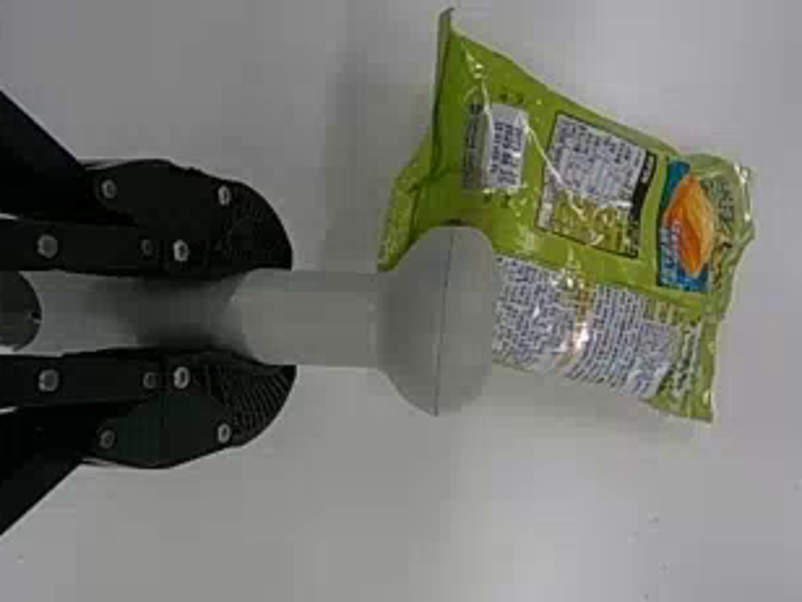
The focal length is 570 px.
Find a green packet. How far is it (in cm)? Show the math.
Position in the image: (613, 215)
Edge pixels: (532, 370), (606, 117)
Span in the image = √((606 - 532)² + (370 - 117)²) = 264 px
Physical span ≈ 13.5 cm
Depth = focal length × physical span / span in the image = 570 × 13.5 / 264 = 29.1 cm
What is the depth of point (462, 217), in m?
0.26
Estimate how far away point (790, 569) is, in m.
0.45
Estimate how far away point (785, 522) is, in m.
0.44
